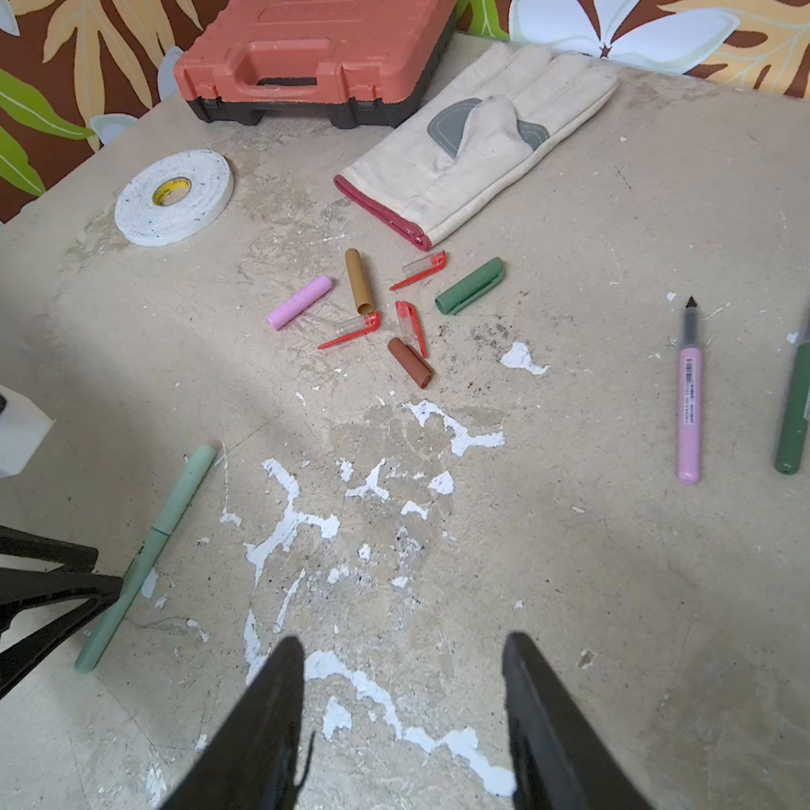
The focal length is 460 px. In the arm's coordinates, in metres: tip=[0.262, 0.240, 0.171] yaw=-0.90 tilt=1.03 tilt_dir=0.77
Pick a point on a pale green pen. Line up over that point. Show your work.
Pale green pen: pixel (200, 462)
Spot straight below the gripper: (454, 690)
Error right in the picture ~ -0.161 m
Error up in the picture ~ 0.122 m
Picture right, in the arm's axes = (cos(yaw), sin(yaw)) = (cos(-0.90), sin(-0.90)) = (0.622, -0.783)
Picture up, in the arm's axes = (-sin(yaw), cos(yaw)) = (0.783, 0.622)
Move = error right * picture right + error up * picture up = -0.161 * (0.622, -0.783) + 0.122 * (0.783, 0.622) = (-0.005, 0.202) m
Goal = tip + move = (0.262, 0.240) + (-0.005, 0.202) = (0.257, 0.442) m
Length of the move = sqrt((-0.005)**2 + 0.202**2) = 0.202 m
Lined up before moving (within 0.02 m)? 0.202 >= 0.02, so no
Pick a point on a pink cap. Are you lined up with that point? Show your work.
Pink cap: pixel (321, 285)
Spot straight below the gripper: (454, 690)
Error right in the picture ~ -0.088 m
Error up in the picture ~ 0.257 m
Picture right, in the arm's axes = (cos(yaw), sin(yaw)) = (cos(-0.90), sin(-0.90)) = (0.622, -0.783)
Picture up, in the arm's axes = (-sin(yaw), cos(yaw)) = (0.783, 0.622)
Move = error right * picture right + error up * picture up = -0.088 * (0.622, -0.783) + 0.257 * (0.783, 0.622) = (0.146, 0.229) m
Goal = tip + move = (0.262, 0.240) + (0.146, 0.229) = (0.408, 0.469) m
Length of the move = sqrt(0.146**2 + 0.229**2) = 0.272 m
Lined up (within 0.02 m)? 0.272 >= 0.02, so no
